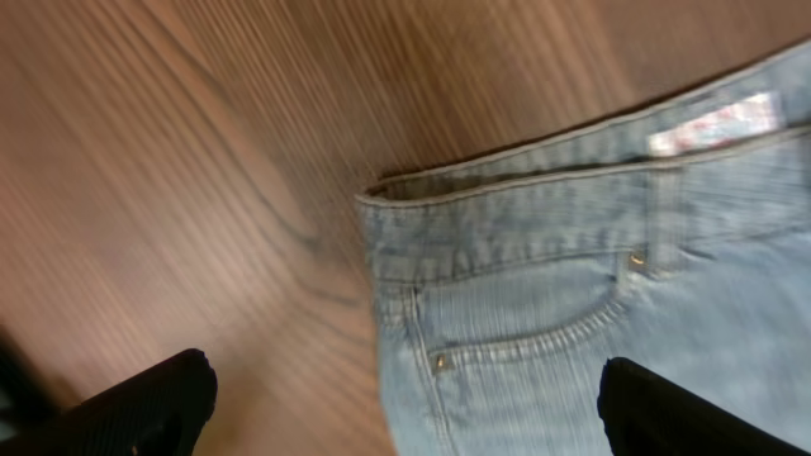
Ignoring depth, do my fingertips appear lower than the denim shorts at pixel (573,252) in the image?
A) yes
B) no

A)

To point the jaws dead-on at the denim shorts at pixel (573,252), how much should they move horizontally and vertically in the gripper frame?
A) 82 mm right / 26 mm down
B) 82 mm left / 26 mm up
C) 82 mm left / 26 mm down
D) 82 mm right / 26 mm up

A)

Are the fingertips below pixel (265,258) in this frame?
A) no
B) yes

B)

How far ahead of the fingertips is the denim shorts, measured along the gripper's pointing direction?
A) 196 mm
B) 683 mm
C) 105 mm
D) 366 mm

C)

